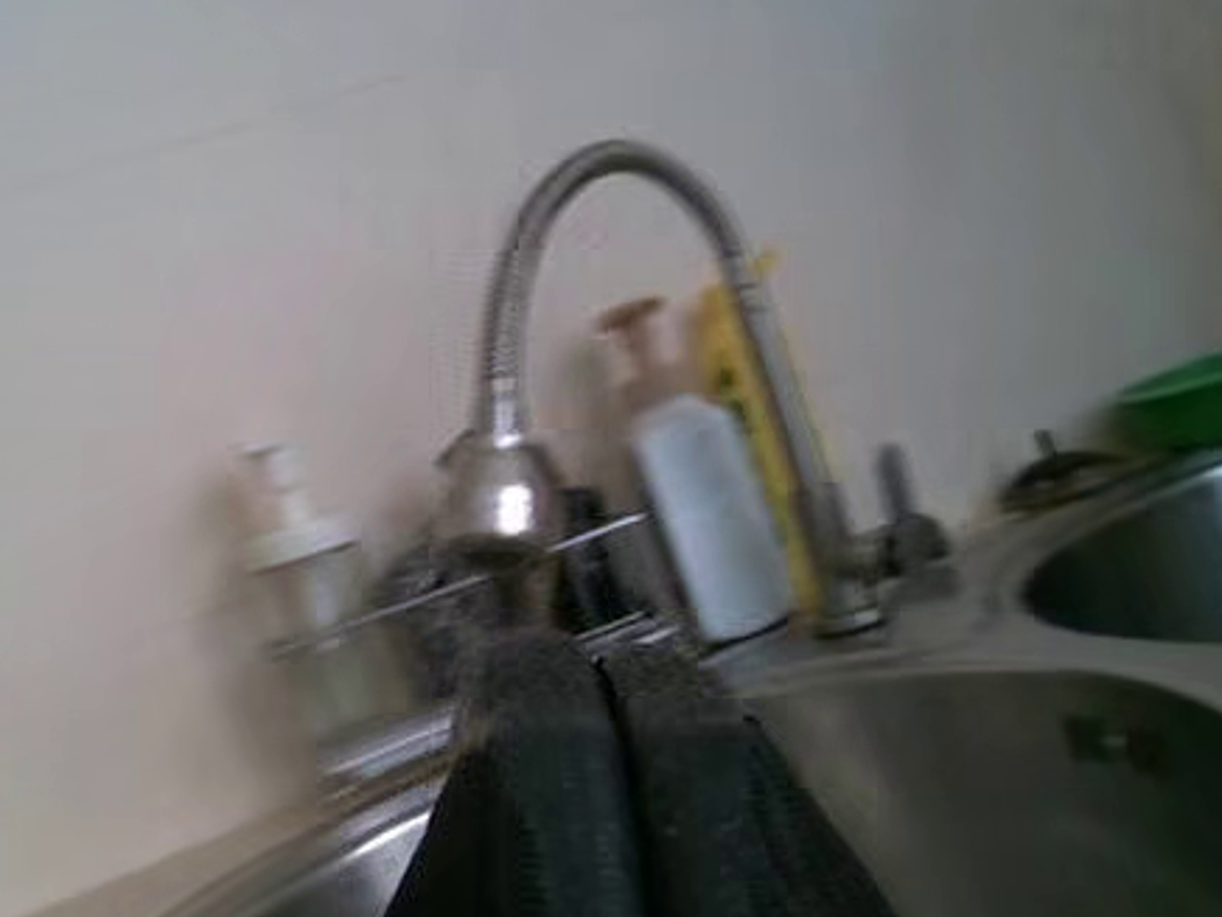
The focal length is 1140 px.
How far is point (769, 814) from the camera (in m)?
0.069
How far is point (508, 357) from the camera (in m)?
0.409
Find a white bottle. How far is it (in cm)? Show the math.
Location: (690, 450)
Edges: (638, 302), (753, 631)
Apparent span = √((753 − 638)² + (631 − 302)²) = 349 px
True span ≈ 18.5 cm
Distance = focal length × true span / apparent span = 1140 × 18.5 / 349 = 60.4 cm
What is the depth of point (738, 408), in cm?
63.9
